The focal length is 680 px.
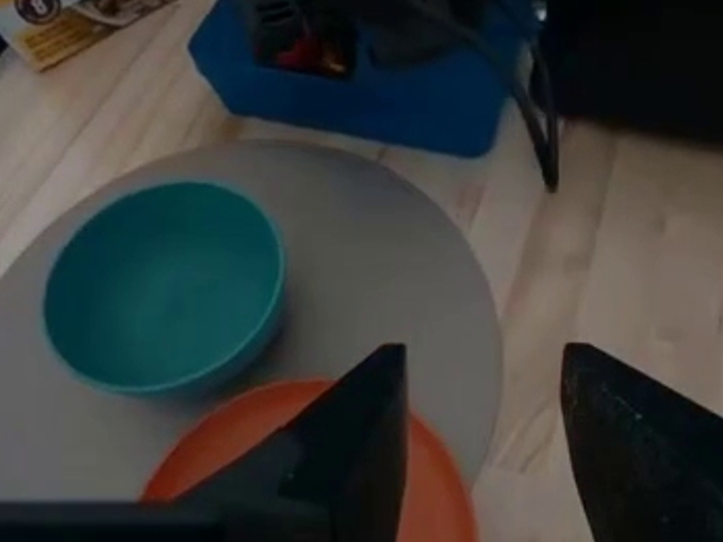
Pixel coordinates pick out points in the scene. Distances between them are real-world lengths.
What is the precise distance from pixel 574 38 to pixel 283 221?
0.26 m

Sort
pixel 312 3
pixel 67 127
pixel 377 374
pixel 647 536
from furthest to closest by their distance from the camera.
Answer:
pixel 67 127 → pixel 312 3 → pixel 377 374 → pixel 647 536

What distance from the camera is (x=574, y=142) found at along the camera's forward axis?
537 millimetres

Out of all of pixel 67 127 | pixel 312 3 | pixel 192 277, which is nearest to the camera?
pixel 312 3

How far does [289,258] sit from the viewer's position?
1.678ft

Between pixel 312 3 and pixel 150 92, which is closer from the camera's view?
pixel 312 3

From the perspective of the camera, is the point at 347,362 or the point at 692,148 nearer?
the point at 347,362

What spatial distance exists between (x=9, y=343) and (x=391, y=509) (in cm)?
48.1

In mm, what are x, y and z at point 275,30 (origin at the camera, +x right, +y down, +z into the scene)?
(-54, -153, 433)

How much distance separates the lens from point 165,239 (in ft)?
1.60

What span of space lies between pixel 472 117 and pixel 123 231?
10.22 inches

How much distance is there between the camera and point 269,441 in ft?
0.24

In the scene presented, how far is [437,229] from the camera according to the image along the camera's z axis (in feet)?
1.67

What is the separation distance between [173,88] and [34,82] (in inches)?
5.26

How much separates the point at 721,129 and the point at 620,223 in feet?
0.37

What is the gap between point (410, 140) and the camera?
545mm

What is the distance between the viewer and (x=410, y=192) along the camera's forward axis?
1.735 feet

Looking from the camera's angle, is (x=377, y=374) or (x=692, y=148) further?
(x=692, y=148)

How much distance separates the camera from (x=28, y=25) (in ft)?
2.03

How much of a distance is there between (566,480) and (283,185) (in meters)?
0.31

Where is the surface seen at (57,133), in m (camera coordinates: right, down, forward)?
(-0.261, -0.119, 0.608)

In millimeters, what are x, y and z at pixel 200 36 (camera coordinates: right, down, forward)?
(-128, -189, 555)

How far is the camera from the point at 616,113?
0.52 meters
